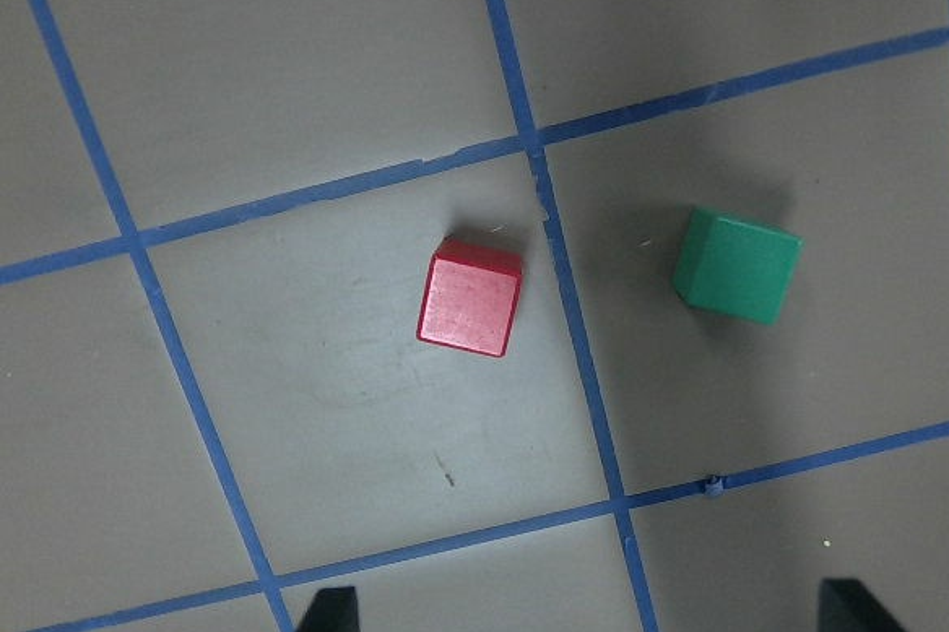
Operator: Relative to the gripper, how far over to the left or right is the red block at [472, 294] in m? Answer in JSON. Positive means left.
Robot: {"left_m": 0.042}
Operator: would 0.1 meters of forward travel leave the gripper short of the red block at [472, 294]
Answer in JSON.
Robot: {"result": true}
